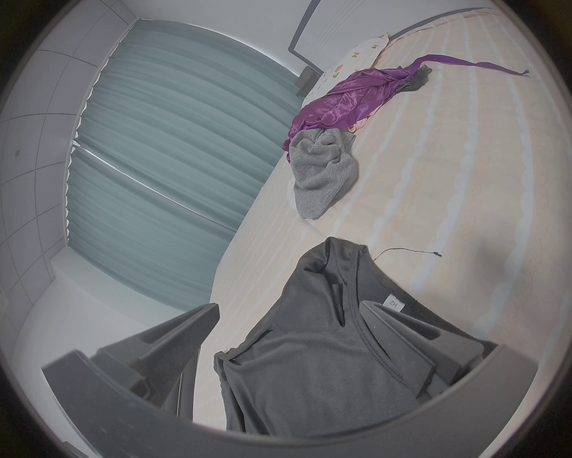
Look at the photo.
camera proximity the spot at (x=326, y=249) vs the spot at (x=230, y=123): spot at (x=326, y=249)
distance camera to the spot at (x=251, y=349) (inches): 11
greater camera distance (the spot at (x=221, y=126), the spot at (x=166, y=312)): spot at (x=166, y=312)
the spot at (x=305, y=319) z-depth (inches): 8
range to the spot at (x=276, y=216) (inches): 21
spatial distance the spot at (x=221, y=126) to the spot at (x=276, y=216) (inches): 49
the spot at (x=326, y=249) ↔ the spot at (x=230, y=123) distance (inches): 59
